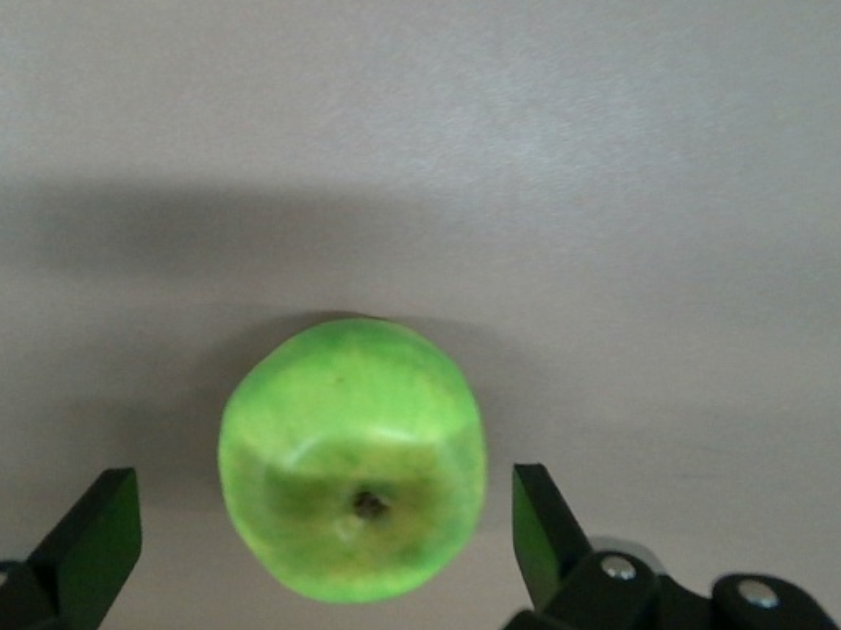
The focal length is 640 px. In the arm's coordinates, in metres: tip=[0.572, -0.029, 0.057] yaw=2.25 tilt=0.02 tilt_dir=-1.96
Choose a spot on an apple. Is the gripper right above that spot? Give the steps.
Apple: pixel (354, 458)
Spot straight below the gripper: (326, 478)
Offset right in the image ≈ 0.008 m
Offset up in the image ≈ 0.007 m
Image right, in the arm's axes = (cos(yaw), sin(yaw)) = (cos(2.25), sin(2.25)) = (-0.628, 0.778)
Image up, in the arm's axes = (-sin(yaw), cos(yaw)) = (-0.778, -0.628)
Move = offset right · image right + offset up · image up = 0.008 · (-0.628, 0.778) + 0.007 · (-0.778, -0.628) = (-0.010, 0.002) m
New position = tip + move = (0.572, -0.029) + (-0.010, 0.002) = (0.562, -0.027) m
Distance to move = √((-0.010)² + 0.002²) = 0.010 m
Lined up (within 0.02 m)? 0.010 < 0.02, so yes
